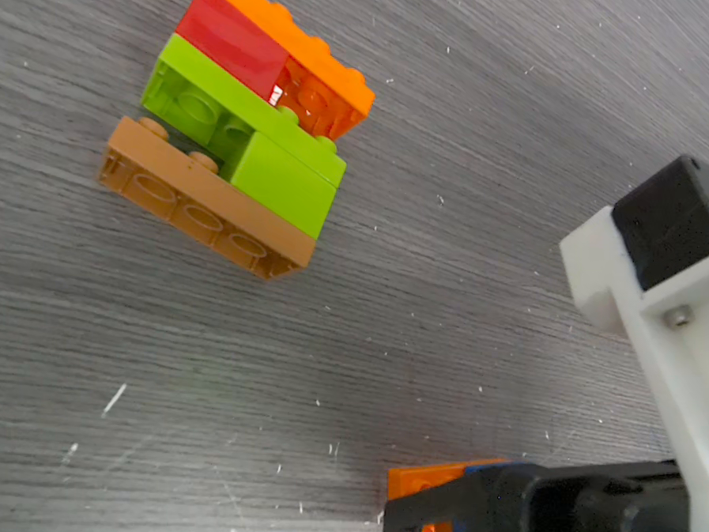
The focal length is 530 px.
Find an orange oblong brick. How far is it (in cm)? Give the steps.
Pixel: (175, 183)
Edge pixels: (109, 140), (308, 260)
Span in pixels = sqrt((308 - 109)^2 + (260 - 140)^2) = 232 px
Real span ≈ 6.3 cm
Depth = focal length * real span / span in pixels = 530 * 6.3 / 232 = 14.4 cm
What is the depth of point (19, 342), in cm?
15.0
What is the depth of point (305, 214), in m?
0.17
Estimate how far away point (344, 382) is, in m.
0.21
